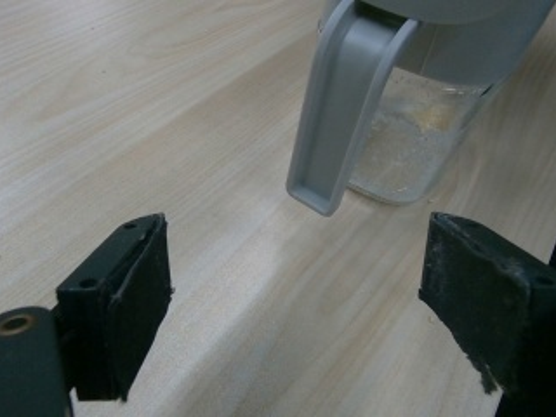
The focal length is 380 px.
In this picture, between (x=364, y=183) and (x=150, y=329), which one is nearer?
(x=150, y=329)

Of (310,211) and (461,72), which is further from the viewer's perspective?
(310,211)

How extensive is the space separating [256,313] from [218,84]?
0.145 metres

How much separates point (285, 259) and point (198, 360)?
52mm

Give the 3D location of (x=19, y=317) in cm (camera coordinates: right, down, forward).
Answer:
(-4.5, 1.9, 6.4)

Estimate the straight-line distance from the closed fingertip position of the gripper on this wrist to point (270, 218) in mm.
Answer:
58

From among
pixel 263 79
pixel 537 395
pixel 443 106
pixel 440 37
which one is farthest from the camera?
pixel 263 79

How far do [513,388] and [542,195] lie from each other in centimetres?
16.4

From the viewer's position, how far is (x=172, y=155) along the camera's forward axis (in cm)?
18.8

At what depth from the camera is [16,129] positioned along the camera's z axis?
188mm

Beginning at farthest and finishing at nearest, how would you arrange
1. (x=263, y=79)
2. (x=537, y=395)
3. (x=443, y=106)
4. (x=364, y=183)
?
(x=263, y=79), (x=364, y=183), (x=443, y=106), (x=537, y=395)

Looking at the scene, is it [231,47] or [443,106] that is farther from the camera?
[231,47]

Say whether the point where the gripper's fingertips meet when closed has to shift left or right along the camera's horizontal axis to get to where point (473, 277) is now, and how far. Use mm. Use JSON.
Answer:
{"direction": "right", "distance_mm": 35}

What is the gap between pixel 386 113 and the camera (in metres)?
0.146

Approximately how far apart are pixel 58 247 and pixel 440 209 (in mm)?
172

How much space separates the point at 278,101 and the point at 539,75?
19.2cm

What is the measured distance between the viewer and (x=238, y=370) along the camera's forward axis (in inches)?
5.13

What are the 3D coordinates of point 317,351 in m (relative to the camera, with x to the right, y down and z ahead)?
(0.014, 0.052, 0.137)

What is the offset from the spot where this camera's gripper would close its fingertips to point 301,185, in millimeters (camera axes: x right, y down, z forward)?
(2, -17, 32)

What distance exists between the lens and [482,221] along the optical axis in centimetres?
18.2

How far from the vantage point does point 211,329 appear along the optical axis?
0.138 metres

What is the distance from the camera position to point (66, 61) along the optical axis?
226mm

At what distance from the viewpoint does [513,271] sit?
7.0 centimetres

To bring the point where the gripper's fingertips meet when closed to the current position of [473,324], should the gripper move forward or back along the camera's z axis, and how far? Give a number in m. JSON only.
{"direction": "back", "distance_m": 0.034}

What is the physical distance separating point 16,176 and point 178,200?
0.249 ft

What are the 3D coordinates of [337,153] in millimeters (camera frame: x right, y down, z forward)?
(20, -19, 129)

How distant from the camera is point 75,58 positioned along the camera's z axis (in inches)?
9.01
